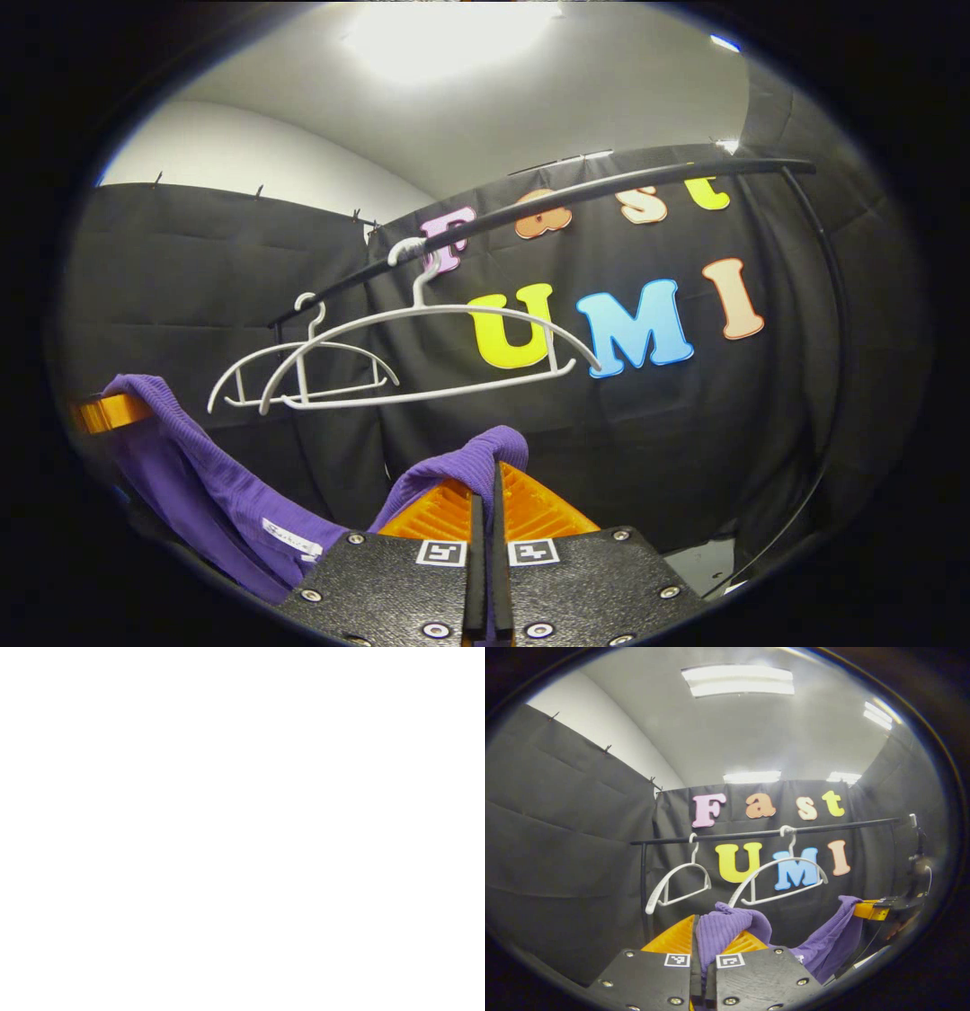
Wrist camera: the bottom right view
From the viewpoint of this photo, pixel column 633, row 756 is 152 cm away.
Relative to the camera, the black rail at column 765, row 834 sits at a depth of 42 cm.
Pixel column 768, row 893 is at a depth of 93 cm.
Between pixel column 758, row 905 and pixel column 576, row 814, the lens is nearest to pixel column 576, row 814.
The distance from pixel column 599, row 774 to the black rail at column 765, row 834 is 111 cm.
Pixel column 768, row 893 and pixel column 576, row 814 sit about 126 cm from each other.
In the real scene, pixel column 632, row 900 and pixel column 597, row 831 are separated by 55 cm, point to point.
